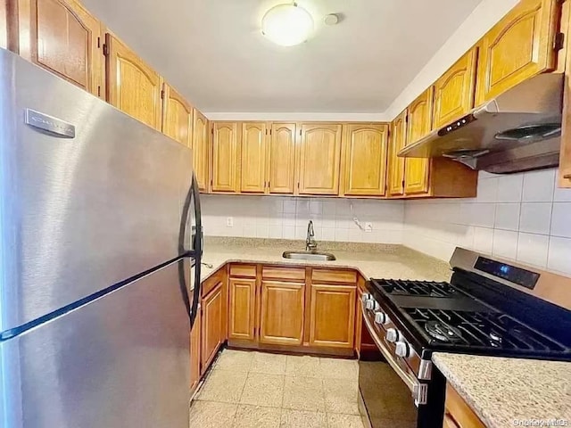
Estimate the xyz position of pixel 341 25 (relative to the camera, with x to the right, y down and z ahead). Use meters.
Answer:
(0.31, -1.03, 1.70)

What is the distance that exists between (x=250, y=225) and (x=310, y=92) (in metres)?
1.49

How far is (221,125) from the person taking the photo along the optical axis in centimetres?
304

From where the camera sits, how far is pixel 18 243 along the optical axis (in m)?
0.54

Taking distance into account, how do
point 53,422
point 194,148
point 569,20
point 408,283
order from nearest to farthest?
point 53,422, point 569,20, point 408,283, point 194,148

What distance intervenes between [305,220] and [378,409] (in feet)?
6.65

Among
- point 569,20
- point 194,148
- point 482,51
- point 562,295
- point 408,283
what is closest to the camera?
point 569,20

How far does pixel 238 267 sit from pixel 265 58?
1.68 metres

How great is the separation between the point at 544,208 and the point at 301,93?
6.41ft

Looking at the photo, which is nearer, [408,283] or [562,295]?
[562,295]

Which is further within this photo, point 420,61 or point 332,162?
point 332,162

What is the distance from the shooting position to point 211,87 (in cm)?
264

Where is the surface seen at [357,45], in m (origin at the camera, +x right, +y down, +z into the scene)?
(0.44, -1.03, 1.90)

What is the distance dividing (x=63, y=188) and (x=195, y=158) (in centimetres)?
210

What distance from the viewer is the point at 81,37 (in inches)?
46.9

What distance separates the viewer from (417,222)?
2.87 m

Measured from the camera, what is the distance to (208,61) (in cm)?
217

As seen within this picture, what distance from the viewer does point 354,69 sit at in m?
2.24

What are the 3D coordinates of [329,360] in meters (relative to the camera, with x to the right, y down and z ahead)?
(0.38, 1.27, 2.68)

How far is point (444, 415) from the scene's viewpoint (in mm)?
952

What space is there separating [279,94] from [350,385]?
2.44 metres

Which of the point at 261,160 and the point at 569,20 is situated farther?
the point at 261,160

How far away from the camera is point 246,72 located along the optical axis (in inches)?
91.7
